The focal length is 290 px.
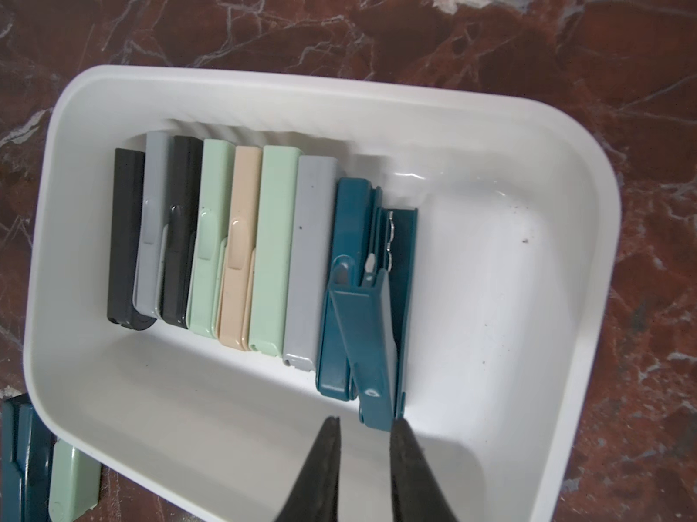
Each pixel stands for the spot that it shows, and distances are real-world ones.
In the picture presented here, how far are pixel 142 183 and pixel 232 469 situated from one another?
0.216m

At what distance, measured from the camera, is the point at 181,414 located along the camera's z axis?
25.4 centimetres

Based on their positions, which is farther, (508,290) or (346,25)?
(346,25)

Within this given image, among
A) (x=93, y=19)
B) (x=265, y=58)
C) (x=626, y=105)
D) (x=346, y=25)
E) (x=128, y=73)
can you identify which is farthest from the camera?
(x=93, y=19)

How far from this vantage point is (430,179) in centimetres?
20.4

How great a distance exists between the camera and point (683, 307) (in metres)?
0.166

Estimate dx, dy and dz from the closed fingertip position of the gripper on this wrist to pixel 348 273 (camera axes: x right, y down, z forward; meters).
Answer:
(-0.005, -0.043, 0.097)

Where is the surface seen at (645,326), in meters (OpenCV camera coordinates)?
(0.184, 0.038, 0.172)

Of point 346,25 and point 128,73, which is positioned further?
point 346,25

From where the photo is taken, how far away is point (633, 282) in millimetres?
173

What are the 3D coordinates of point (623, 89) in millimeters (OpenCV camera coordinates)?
(170, -99, 174)

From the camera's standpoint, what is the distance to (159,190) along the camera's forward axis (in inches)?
9.33

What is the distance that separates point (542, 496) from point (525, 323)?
0.282 ft

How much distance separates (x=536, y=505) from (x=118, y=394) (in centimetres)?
31.1

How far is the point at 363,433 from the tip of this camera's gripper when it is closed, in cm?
14.9

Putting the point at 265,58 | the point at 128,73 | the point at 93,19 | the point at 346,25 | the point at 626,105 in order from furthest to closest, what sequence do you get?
the point at 93,19 > the point at 265,58 > the point at 346,25 > the point at 128,73 > the point at 626,105

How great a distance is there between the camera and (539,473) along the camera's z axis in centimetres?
13.0

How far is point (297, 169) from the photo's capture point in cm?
20.1

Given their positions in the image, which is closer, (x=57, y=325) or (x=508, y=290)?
(x=508, y=290)

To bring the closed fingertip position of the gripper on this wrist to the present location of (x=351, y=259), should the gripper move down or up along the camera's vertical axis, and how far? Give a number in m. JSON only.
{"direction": "up", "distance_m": 0.052}

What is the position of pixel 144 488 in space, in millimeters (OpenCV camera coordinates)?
(-201, 210, 299)

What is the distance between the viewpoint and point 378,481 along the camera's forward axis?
21.1 cm

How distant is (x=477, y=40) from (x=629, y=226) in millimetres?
151

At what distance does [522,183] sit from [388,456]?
0.658ft

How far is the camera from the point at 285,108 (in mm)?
181

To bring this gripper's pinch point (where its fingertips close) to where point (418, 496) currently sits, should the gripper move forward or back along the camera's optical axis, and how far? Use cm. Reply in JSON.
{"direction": "back", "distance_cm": 3.2}

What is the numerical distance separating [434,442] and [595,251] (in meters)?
0.160
